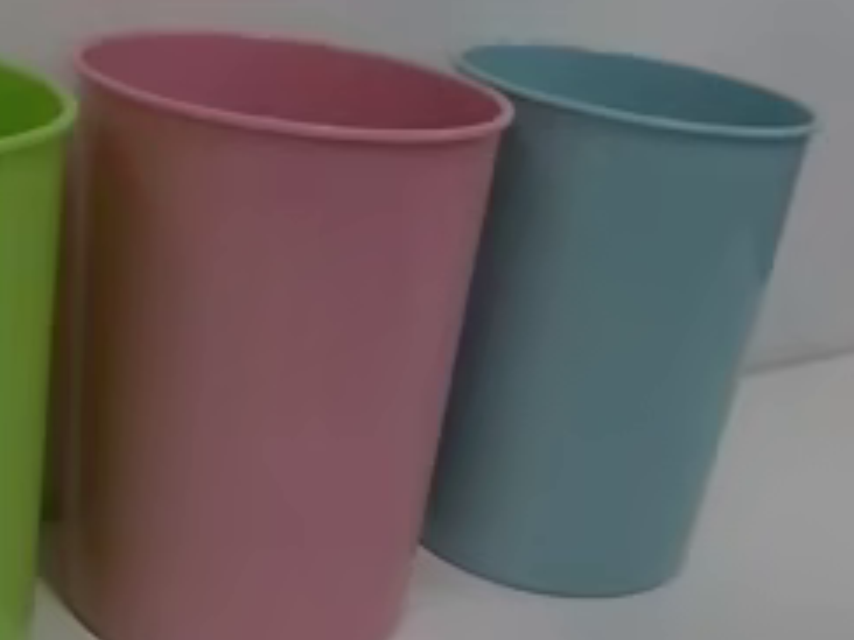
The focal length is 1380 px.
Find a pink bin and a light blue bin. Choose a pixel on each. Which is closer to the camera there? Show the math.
Pink bin: at (260, 309), depth ≈ 46.7 cm
Light blue bin: at (624, 271), depth ≈ 57.1 cm
Comparison: 46.7 < 57.1
Answer: pink bin
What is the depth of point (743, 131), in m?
0.576
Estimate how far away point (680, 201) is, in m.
0.559
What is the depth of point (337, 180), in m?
0.450
